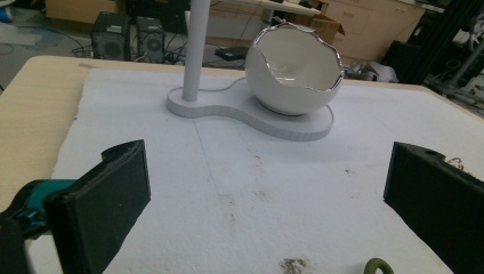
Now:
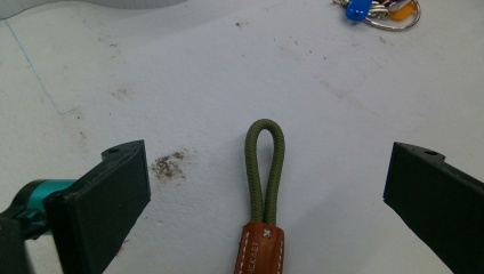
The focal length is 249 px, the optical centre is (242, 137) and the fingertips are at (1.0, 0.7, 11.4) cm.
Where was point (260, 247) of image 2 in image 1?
out of view
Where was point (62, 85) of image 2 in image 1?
[222, 173]
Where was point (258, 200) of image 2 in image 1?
out of view
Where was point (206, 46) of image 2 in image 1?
[323, 180]
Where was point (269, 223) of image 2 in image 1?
out of view
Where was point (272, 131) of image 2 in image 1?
[385, 272]
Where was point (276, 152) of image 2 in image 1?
out of view
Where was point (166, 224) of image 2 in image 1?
out of view
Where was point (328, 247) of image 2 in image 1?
out of view
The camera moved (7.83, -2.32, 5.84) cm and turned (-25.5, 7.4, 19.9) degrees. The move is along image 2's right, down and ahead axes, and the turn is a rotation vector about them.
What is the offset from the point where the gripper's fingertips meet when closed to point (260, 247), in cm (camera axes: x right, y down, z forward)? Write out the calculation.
Same point in image 1: out of view, so can't triangulate
Estimated depth ≈ 12.6 cm
Right of the camera ≈ 1.0 cm
Down from the camera ≈ 5.7 cm
Offset = (right, down, depth) − fingertips = (1.0, 5.7, 12.6) − (1.0, 0.7, 11.4) = (0.0, 5.0, 1.2) cm
If I closed now, would that point be between the fingertips? no
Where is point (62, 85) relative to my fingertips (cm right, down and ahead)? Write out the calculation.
Same point in image 1: (222, 173)
Lens distortion: small
Without the rotation = (222, 173) rotated by (25.5, -7.4, -19.9) degrees = (182, 72)
Parallax in x = 182 − 62 = 120 px
Pixels from centre = 182 − 242 = -60 px
Depth = (focal length × move right − pixels from centre × move ahead) ÷ parallax = (249 × 7.83 − (-60) × 5.84) ÷ 120 = (1949.67 − (-350.4)) ÷ 120 = 2300.07 ÷ 120 = 19.2 cm
Right of the camera ≈ -14.1 cm
Down from the camera ≈ -4.1 cm
Offset = (right, down, depth) − fingertips = (-14.1, -4.1, 19.2) − (1.0, 0.7, 11.4) = (-15.1, -4.8, 7.8) cm
If I closed now, would that point be between the fingertips? no
